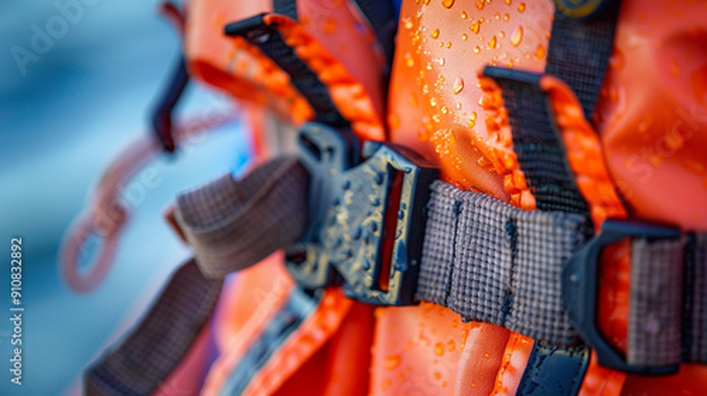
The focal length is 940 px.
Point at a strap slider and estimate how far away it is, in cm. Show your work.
Location: (588, 290)
Edge pixels: (603, 365), (608, 219)
Apparent size = √((608 - 603)² + (365 - 219)²) = 146 px
Real size ≈ 4.4 cm
Distance from the camera = focal length · real size / apparent size = 940 · 4.4 / 146 = 28.3 cm
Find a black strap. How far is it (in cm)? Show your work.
Location: (538, 142)
Edge pixels: (508, 70), (566, 211)
Apparent size = √((566 - 508)² + (211 - 70)²) = 152 px
Real size ≈ 4.8 cm
Distance from the camera = focal length · real size / apparent size = 940 · 4.8 / 152 = 29.7 cm
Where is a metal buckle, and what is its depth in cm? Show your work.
Location: (362, 218)
Edge pixels: (335, 130), (374, 303)
Apparent size = √((374 - 335)² + (303 - 130)²) = 177 px
Real size ≈ 6.9 cm
Distance from the camera = focal length · real size / apparent size = 940 · 6.9 / 177 = 36.6 cm
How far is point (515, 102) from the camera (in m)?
0.296
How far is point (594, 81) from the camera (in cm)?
28.4
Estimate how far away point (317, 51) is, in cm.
38.5
